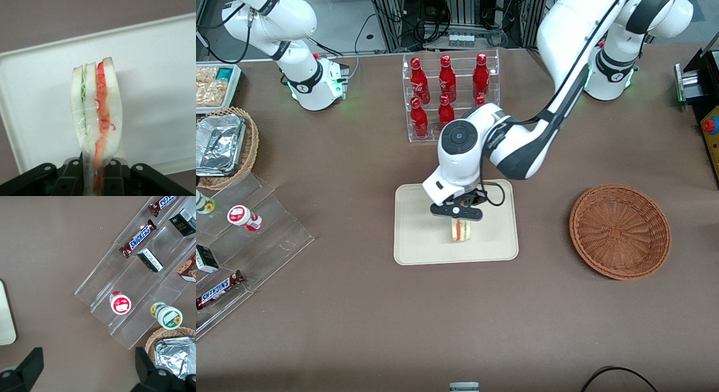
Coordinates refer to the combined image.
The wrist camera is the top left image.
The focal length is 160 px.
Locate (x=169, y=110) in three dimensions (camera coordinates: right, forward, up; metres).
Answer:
(0.128, 0.272, -0.022)

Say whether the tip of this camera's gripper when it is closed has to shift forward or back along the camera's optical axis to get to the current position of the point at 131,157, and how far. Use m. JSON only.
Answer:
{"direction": "forward", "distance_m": 0.126}

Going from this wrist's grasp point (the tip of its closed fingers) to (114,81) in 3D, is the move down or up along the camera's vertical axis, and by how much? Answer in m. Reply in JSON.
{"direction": "up", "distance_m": 0.072}

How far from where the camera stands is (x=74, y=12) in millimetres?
263

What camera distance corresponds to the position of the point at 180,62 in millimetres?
259

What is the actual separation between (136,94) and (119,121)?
0.478ft

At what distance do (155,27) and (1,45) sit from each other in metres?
0.259

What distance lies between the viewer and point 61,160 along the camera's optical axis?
29.9cm

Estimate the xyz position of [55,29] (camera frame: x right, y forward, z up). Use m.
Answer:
(-0.069, 0.269, 0.114)

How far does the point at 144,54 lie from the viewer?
262 millimetres

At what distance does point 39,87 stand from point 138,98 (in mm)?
174

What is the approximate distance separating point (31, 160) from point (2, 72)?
166 mm

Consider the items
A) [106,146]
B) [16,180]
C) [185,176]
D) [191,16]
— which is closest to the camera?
[16,180]

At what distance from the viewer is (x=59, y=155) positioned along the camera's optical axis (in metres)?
0.298

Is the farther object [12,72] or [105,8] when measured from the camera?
[12,72]

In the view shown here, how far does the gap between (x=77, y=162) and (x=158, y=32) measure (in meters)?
0.238

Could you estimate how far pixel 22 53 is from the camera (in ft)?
0.908

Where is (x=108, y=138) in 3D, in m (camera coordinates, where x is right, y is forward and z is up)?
(0.009, 0.129, -0.034)

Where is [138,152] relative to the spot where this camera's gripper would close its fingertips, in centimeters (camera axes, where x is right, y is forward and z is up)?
(7.4, 12.3, -4.7)

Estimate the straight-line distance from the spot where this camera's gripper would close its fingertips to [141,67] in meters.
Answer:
0.165

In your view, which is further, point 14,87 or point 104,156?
point 14,87

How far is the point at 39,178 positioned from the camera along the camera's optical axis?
0.334ft

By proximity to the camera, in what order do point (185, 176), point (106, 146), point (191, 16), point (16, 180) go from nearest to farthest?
point (16, 180)
point (106, 146)
point (191, 16)
point (185, 176)

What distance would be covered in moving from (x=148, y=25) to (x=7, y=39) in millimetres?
235

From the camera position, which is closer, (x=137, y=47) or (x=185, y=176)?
(x=137, y=47)

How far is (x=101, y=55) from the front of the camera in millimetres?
268

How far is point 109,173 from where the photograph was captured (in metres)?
0.103
